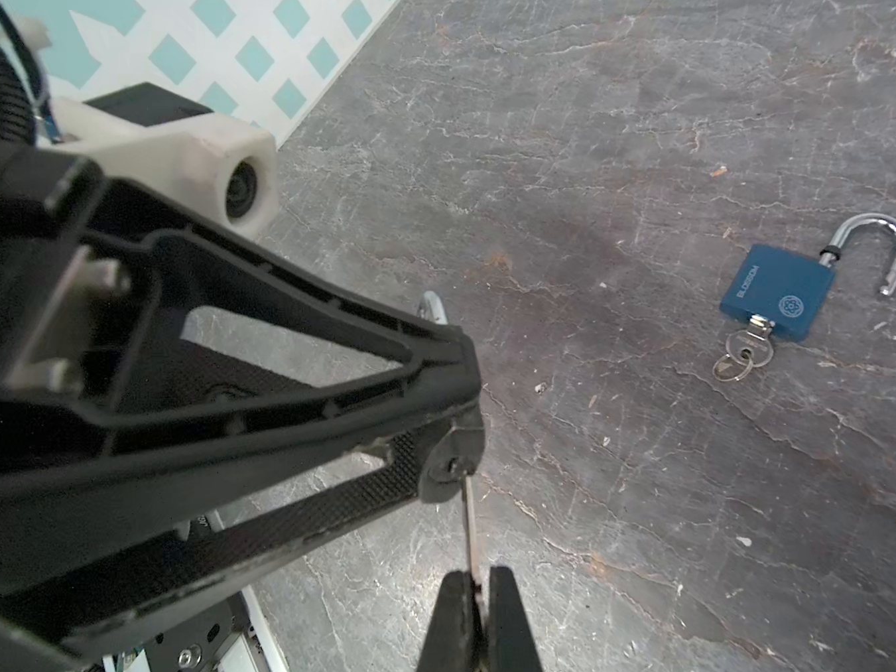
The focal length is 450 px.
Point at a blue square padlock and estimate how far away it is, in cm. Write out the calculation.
Location: (780, 284)
Edges: (764, 318), (795, 253)
Size in pixels = sqrt((795 - 764)**2 + (318 - 253)**2) = 72 px
Physical size ~ 3.4 cm
Distance from the camera = focal length * physical size / size in pixels = 450 * 3.4 / 72 = 21.2 cm
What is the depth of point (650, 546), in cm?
21.0
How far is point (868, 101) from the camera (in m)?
0.24
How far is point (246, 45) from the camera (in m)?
0.47
